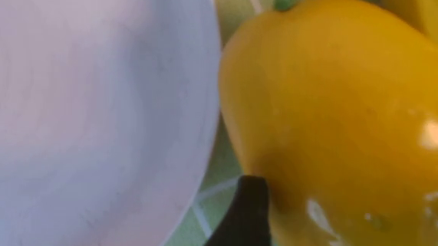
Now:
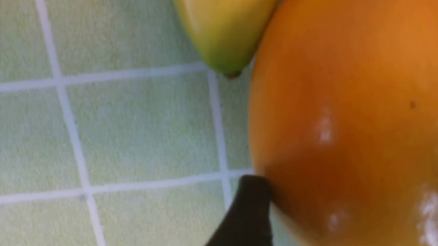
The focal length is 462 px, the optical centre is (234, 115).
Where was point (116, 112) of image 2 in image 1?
hidden
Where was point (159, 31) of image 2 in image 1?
hidden
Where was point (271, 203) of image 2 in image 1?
on the gripper
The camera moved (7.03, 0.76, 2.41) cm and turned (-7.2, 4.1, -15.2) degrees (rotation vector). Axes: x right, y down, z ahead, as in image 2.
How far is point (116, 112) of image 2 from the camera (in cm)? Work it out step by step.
In image 1: hidden, so can't triangulate
Depth ~ 15.0 cm
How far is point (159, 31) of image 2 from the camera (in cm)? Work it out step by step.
In image 1: hidden, so can't triangulate
Depth ~ 14.1 cm
